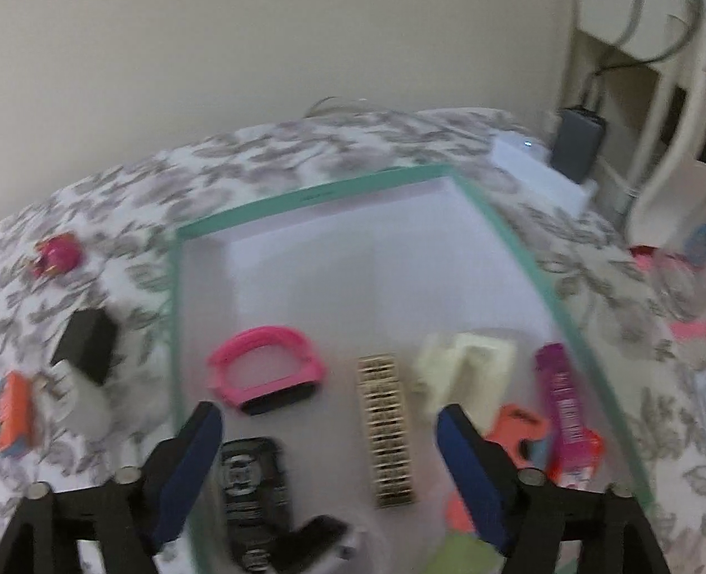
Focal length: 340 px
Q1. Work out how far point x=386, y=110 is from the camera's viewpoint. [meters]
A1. 0.414

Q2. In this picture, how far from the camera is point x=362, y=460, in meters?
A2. 0.165

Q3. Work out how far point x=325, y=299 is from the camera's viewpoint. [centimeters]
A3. 22.9

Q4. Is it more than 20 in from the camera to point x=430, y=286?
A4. no

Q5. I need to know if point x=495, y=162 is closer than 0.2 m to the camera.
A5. no

